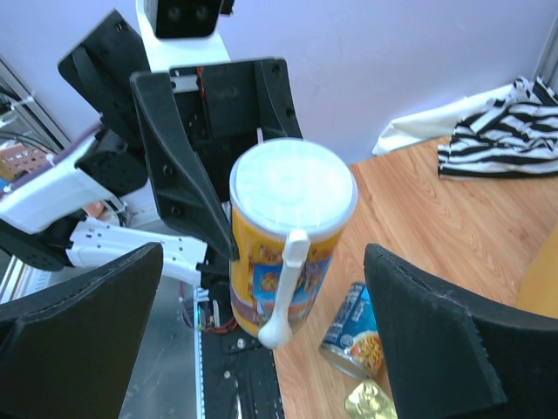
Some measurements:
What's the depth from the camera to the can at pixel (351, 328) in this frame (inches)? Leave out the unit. 18.0
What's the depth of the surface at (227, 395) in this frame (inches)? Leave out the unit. 20.1
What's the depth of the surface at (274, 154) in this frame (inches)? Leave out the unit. 7.1
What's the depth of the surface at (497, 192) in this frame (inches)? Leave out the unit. 25.2
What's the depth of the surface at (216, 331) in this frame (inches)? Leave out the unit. 22.6
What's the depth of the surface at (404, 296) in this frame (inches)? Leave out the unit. 4.1
